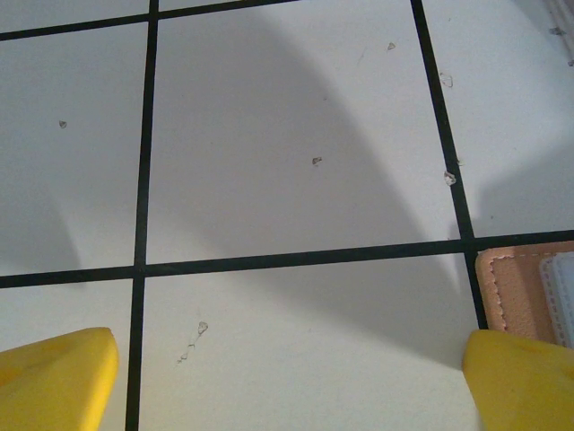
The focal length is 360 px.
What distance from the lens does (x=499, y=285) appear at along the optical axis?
3.81 inches

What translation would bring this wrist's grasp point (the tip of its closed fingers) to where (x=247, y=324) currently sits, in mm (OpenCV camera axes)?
(-12, -3, 9)

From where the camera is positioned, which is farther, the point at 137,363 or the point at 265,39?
the point at 265,39

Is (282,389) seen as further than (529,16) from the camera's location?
No

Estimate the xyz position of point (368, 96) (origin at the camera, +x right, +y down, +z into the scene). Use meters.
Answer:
(0.028, -0.041, 0.119)

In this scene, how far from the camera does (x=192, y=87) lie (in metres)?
0.127

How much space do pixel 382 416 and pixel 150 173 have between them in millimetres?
101

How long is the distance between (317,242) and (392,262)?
2.3 cm

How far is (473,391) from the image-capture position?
0.296 feet

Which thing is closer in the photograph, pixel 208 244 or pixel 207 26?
pixel 208 244

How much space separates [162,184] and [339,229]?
60 millimetres

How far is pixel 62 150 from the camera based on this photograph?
0.412 ft

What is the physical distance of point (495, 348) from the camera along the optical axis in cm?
8.2

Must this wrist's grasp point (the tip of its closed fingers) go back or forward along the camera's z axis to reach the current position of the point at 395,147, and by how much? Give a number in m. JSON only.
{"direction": "forward", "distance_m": 0.019}

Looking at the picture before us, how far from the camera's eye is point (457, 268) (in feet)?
0.331

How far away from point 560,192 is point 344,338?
77mm

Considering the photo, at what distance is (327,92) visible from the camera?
121 millimetres

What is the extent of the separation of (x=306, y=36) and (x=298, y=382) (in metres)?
0.116

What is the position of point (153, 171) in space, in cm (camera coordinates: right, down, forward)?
(-4.4, -1.6, 11.9)

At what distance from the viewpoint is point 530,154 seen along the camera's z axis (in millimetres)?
108

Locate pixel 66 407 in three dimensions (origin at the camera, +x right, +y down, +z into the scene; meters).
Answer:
(-0.046, 0.040, 0.074)

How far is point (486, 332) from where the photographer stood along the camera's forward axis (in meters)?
0.086

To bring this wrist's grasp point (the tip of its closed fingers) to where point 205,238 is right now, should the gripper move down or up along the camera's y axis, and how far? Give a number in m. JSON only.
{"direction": "up", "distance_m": 0.028}

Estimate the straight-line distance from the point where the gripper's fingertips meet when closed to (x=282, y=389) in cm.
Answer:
1.4

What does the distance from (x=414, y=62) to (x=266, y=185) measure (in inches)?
2.62
